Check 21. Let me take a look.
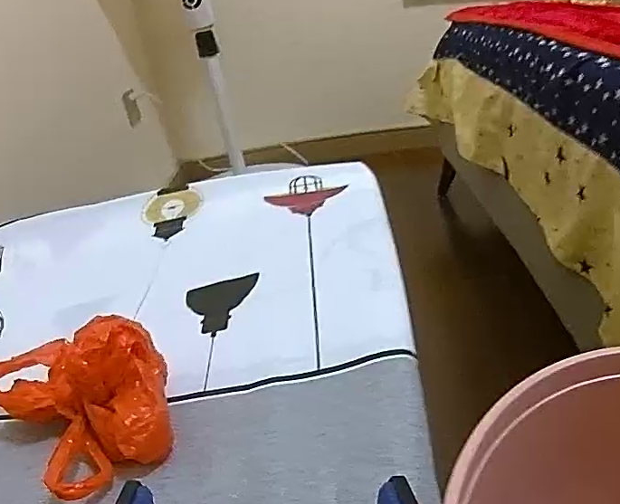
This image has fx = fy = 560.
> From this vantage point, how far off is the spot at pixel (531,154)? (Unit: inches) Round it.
Around 26 in.
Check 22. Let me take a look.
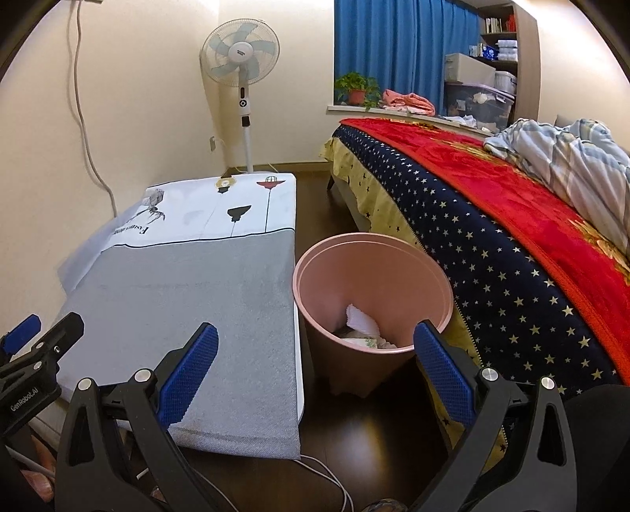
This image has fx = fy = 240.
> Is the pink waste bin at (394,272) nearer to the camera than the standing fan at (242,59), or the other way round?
The pink waste bin.
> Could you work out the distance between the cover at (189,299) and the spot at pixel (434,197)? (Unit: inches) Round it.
Around 17 in.
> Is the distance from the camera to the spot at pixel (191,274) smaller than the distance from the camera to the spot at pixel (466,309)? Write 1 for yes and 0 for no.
0
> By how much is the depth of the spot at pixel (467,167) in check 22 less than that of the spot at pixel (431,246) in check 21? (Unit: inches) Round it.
31 in.
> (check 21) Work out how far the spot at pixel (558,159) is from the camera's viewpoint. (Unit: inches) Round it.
Around 22 in.
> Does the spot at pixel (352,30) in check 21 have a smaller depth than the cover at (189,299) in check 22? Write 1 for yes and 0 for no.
0
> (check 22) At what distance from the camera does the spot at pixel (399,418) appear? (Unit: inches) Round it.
Around 17 in.
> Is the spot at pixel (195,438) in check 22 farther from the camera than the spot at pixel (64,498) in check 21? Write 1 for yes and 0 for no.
0
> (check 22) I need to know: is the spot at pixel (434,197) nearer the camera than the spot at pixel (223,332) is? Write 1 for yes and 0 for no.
0
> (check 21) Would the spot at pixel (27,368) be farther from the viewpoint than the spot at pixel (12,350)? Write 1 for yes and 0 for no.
0
